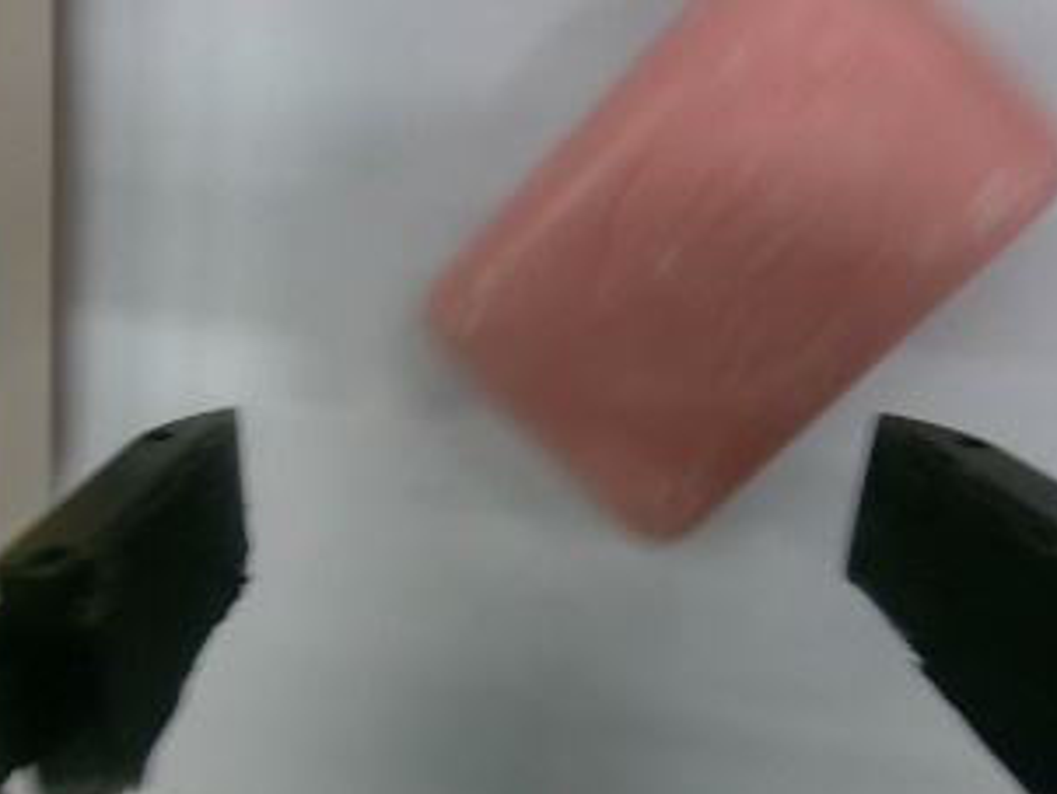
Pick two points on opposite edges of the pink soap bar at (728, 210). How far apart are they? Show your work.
Actual size ≈ 5.0 cm
Edge pixels: (612, 89), (873, 362)
Apparent size = sqrt((873 - 612)^2 + (362 - 89)^2) = 378 px
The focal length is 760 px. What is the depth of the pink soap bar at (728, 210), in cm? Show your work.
Depth = focal length * actual size / apparent size = 760 * 5.0 / 378 = 10.1 cm
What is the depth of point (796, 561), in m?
0.138
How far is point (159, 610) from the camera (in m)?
0.073
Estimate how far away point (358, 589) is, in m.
0.147
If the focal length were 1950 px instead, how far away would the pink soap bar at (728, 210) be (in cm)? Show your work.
Depth = focal length * actual size / apparent size = 1950 * 5.0 / 378 = 25.8 cm
